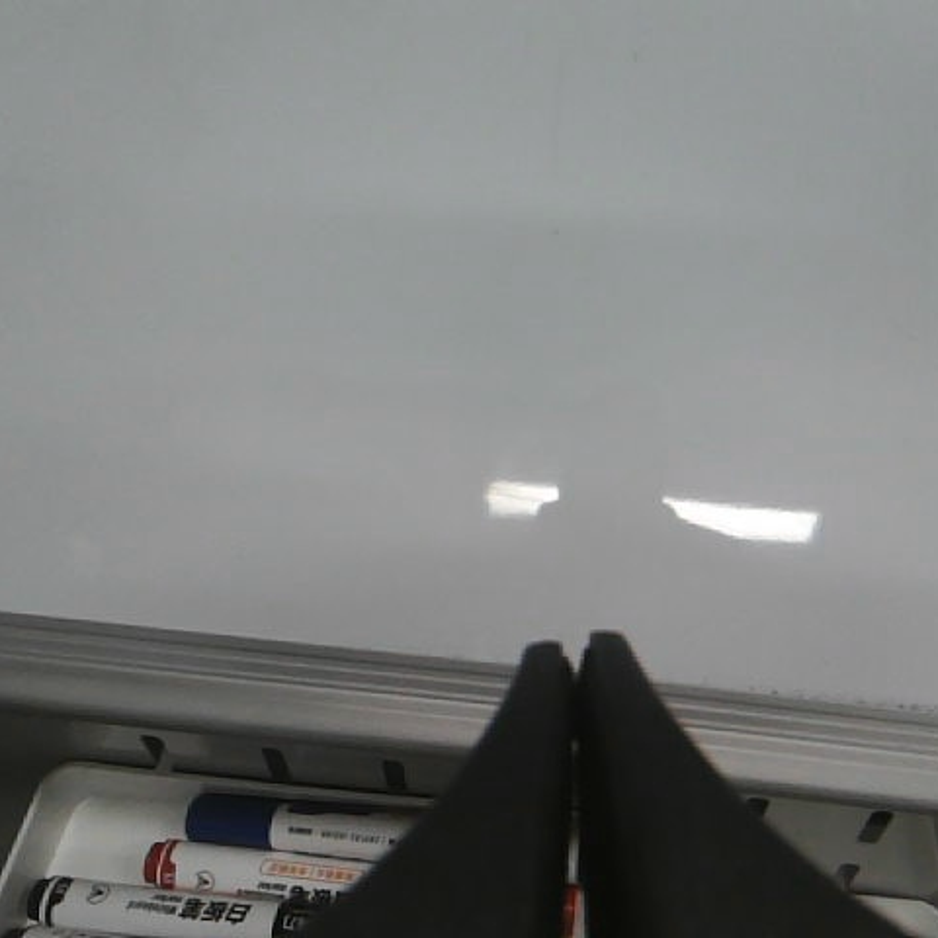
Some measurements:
the white tray at 65,823 left or right of hand = Left.
hand lateral shift for the rail at 241,675 = Left: 7 cm.
the white tray at 65,823 vert. offset from the gripper axis, wrist cam = Down: 17 cm.
jaw tips to the white tray at 65,823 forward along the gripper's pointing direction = 17 cm.
